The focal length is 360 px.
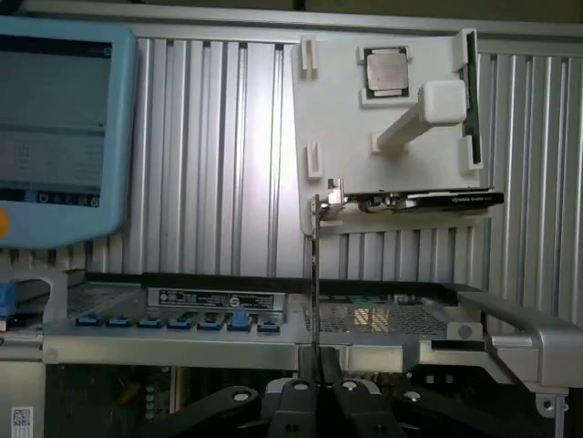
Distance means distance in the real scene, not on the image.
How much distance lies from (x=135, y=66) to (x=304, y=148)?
0.19m

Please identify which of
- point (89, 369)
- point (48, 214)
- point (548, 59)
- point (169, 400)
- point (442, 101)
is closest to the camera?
point (442, 101)

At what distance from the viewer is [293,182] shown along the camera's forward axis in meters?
0.39

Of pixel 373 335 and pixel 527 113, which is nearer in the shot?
pixel 373 335

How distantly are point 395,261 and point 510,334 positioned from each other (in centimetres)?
16.2

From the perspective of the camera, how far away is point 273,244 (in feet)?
1.27

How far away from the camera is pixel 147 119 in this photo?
0.38 m

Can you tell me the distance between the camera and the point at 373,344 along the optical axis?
0.737ft

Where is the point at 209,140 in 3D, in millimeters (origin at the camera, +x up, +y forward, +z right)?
(89, 385, -88)

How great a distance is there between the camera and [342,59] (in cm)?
38.2

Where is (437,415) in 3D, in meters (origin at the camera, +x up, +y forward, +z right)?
(-0.050, 0.092, 0.038)

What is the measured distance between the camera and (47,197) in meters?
0.34

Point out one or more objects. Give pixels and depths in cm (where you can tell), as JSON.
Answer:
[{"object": "teach pendant", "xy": [60, 129], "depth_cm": 34.6}, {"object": "ram", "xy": [315, 274]}]

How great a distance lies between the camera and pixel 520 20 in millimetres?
402

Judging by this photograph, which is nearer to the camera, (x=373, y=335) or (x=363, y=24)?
(x=373, y=335)

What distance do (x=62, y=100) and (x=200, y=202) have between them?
0.16 m

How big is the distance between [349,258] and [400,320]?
0.400 ft

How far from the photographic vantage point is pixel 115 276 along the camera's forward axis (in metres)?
0.37
